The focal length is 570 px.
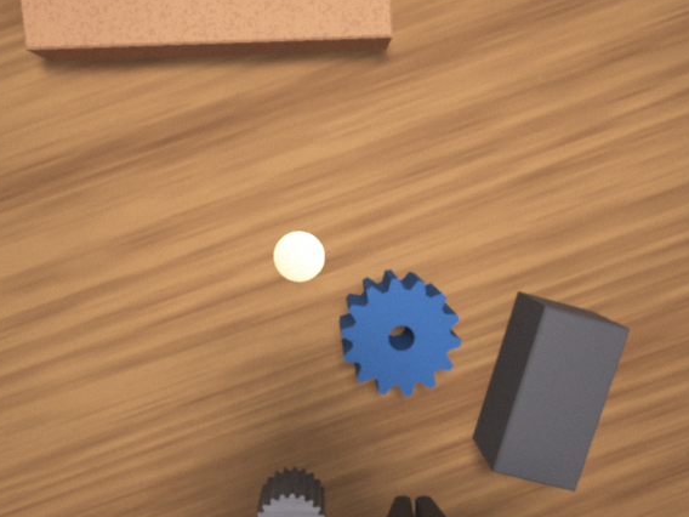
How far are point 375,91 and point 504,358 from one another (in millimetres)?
123

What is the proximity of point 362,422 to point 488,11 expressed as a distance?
0.18 metres

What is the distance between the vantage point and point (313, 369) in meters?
0.25

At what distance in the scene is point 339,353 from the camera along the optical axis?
247 mm

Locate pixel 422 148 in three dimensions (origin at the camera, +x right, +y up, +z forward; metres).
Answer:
(0.032, 0.046, 0.237)

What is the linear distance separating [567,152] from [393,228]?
80 millimetres

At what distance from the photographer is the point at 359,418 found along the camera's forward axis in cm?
25.1

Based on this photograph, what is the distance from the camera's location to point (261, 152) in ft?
0.77

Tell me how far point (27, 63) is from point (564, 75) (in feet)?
0.71

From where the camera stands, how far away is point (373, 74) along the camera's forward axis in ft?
0.76

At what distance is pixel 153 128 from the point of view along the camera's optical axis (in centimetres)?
23.2

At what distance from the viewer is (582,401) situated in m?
0.22

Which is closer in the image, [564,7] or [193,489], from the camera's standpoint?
[564,7]

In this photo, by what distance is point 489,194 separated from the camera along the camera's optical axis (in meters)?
0.24

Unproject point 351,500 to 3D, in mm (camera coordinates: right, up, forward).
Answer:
(3, -108, 256)
